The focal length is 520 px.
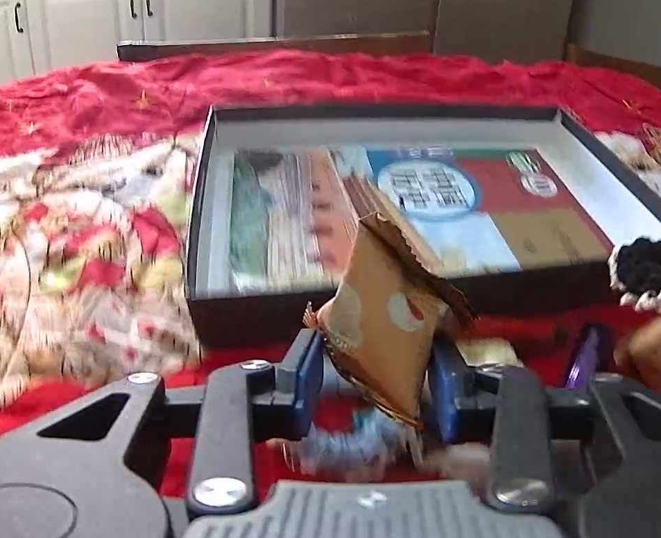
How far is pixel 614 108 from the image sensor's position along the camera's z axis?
1.780ft

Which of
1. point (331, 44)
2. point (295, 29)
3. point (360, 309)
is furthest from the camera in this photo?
point (295, 29)

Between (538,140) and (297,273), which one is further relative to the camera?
(538,140)

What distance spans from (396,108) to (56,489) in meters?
0.405

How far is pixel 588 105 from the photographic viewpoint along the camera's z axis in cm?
54.0

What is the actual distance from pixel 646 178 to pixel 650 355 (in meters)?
0.268

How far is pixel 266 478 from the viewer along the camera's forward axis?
20.8 centimetres

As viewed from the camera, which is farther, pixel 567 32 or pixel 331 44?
pixel 567 32

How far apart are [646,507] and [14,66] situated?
2069 millimetres

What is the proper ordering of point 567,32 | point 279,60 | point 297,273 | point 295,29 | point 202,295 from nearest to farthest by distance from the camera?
point 202,295
point 297,273
point 279,60
point 295,29
point 567,32

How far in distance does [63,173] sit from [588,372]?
0.409m

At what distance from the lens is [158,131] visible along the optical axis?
0.446 meters

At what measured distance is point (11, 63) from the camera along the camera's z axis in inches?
60.44

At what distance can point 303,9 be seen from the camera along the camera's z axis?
1295 mm

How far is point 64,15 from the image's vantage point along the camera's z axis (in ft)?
4.831

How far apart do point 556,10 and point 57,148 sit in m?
1.518

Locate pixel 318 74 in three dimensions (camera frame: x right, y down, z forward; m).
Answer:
(-0.016, -0.217, 0.550)

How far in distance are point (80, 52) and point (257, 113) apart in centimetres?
156.4

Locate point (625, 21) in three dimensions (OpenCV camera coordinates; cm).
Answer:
(86.4, -71.9, 121.2)

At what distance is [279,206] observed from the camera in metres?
0.351

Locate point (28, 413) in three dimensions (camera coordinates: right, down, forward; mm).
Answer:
(-153, 75, 221)

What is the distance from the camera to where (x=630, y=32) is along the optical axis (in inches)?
47.51

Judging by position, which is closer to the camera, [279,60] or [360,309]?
[360,309]
